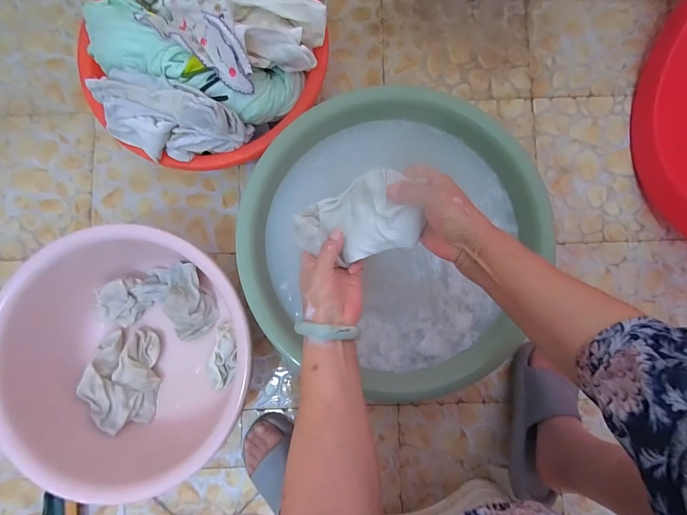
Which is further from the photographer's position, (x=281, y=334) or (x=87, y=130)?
(x=87, y=130)

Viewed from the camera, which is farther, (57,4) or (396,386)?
(57,4)

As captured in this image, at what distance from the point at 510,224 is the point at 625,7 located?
1.808 feet

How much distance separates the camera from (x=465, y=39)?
67.1 cm

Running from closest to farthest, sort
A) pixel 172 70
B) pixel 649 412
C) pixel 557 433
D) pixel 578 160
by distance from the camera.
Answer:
pixel 649 412
pixel 172 70
pixel 557 433
pixel 578 160

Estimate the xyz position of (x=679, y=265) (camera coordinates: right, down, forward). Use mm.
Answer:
(644, 16, 632)

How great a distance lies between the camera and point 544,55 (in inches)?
25.94

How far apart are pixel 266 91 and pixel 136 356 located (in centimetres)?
51.9

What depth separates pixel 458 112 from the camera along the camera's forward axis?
0.498 m

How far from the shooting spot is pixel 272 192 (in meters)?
0.511

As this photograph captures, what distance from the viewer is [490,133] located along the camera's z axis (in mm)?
489

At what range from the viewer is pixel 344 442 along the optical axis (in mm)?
302

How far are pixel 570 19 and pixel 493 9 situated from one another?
154 mm

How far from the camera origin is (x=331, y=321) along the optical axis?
0.367 metres

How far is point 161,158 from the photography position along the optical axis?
0.513 metres

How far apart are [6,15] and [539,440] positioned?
4.302ft

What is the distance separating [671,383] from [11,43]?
1.149m

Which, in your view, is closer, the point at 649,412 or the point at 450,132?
the point at 649,412

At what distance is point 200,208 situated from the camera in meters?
0.659

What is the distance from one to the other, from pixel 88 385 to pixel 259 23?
657 mm

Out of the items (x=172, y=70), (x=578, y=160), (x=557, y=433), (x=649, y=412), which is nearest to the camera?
(x=649, y=412)

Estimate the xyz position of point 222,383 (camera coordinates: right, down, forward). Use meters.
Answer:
(-0.223, 0.231, 0.607)

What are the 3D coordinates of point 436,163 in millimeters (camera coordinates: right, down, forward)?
(154, -155, 547)
